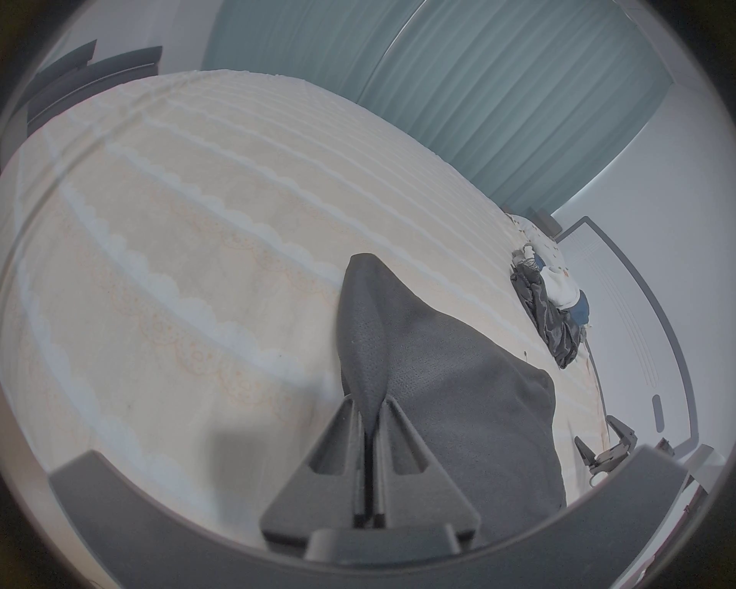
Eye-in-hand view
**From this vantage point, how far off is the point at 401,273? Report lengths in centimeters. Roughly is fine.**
19 cm from the camera.

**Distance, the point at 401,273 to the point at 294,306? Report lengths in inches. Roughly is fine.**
About 4 in apart.

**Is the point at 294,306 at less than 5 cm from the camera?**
no

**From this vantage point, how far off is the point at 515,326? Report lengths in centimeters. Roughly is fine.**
Close to 28 cm.

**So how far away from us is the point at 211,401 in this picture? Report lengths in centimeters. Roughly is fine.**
About 7 cm from the camera.

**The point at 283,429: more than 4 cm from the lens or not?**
yes

